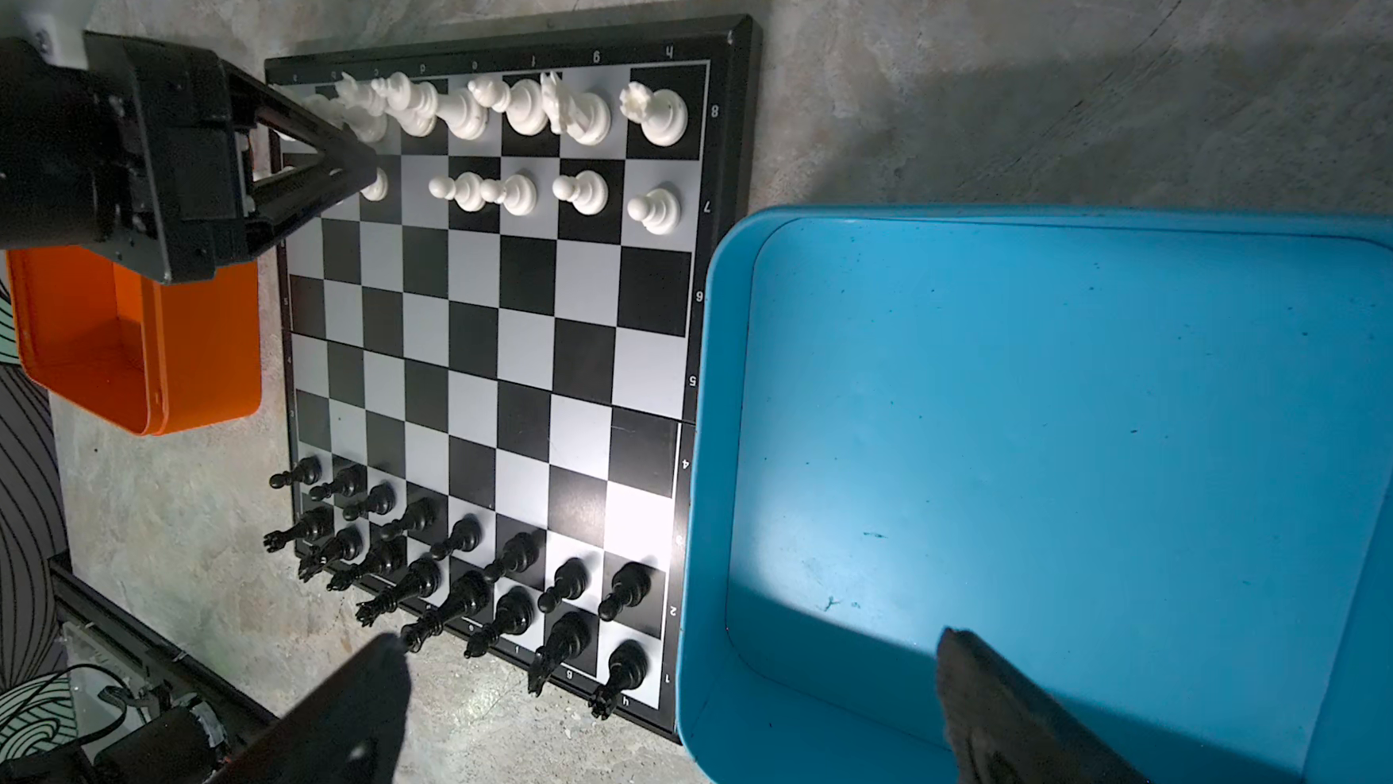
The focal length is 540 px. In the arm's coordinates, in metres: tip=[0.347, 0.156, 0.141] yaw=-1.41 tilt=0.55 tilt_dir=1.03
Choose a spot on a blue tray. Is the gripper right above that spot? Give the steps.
Blue tray: at (1052, 431)
Where the gripper would land: (804, 453)
Offset right in the picture ≈ 0.081 m
Offset up in the picture ≈ 0.016 m
Picture right, in the arm's axes = (cos(yaw), sin(yaw)) = (cos(-1.41), sin(-1.41)) = (0.160, -0.987)
Picture up, in the arm's axes = (-sin(yaw), cos(yaw)) = (0.987, 0.160)
Move = offset right × picture right + offset up × picture up = 0.081 × (0.160, -0.987) + 0.016 × (0.987, 0.160) = (0.029, -0.077) m
Target = tip + move = (0.347, 0.156) + (0.029, -0.077) = (0.376, 0.079) m
Length of the move = √(0.029² + (-0.077)²) = 0.082 m
Lined up (within 0.02 m)? 0.082 ≥ 0.02, so no
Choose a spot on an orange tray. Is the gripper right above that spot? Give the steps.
Orange tray: at (148, 352)
Where the gripper would land: (804, 453)
Offset right in the picture ≈ -0.365 m
Offset up in the picture ≈ 0.027 m
Picture right, in the arm's axes = (cos(yaw), sin(yaw)) = (cos(-1.41), sin(-1.41)) = (0.160, -0.987)
Picture up, in the arm's axes = (-sin(yaw), cos(yaw)) = (0.987, 0.160)
Move = offset right × picture right + offset up × picture up = -0.365 × (0.160, -0.987) + 0.027 × (0.987, 0.160) = (-0.032, 0.365) m
Target = tip + move = (0.347, 0.156) + (-0.032, 0.365) = (0.315, 0.521) m
Length of the move = √((-0.032)² + 0.365²) = 0.366 m
Lined up (within 0.02 m)? 0.366 ≥ 0.02, so no
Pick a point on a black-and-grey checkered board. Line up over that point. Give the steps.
Black-and-grey checkered board: at (497, 341)
Where the gripper would land: (804, 453)
Offset right in the picture ≈ -0.142 m
Offset up in the picture ≈ 0.037 m
Picture right, in the arm's axes = (cos(yaw), sin(yaw)) = (cos(-1.41), sin(-1.41)) = (0.160, -0.987)
Picture up, in the arm's axes = (-sin(yaw), cos(yaw)) = (0.987, 0.160)
Move = offset right × picture right + offset up × picture up = -0.142 × (0.160, -0.987) + 0.037 × (0.987, 0.160) = (0.014, 0.146) m
Target = tip + move = (0.347, 0.156) + (0.014, 0.146) = (0.361, 0.302) m
Length of the move = √(0.014² + 0.146²) = 0.147 m
Lined up already (within 0.02 m)? 0.147 ≥ 0.02, so no
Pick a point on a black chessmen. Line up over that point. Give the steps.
Black chessmen: at (629, 584)
Where the gripper would land: (804, 453)
Offset right in the picture ≈ -0.070 m
Offset up in the picture ≈ -0.059 m
Picture right, in the arm's axes = (cos(yaw), sin(yaw)) = (cos(-1.41), sin(-1.41)) = (0.160, -0.987)
Picture up, in the arm's axes = (-sin(yaw), cos(yaw)) = (0.987, 0.160)
Move = offset right × picture right + offset up × picture up = -0.070 × (0.160, -0.987) + (-0.059) × (0.987, 0.160) = (-0.069, 0.060) m
Target = tip + move = (0.347, 0.156) + (-0.069, 0.060) = (0.278, 0.216) m
Length of the move = √((-0.069)² + 0.060²) = 0.091 m
Lined up already (within 0.02 m)? 0.091 ≥ 0.02, so no
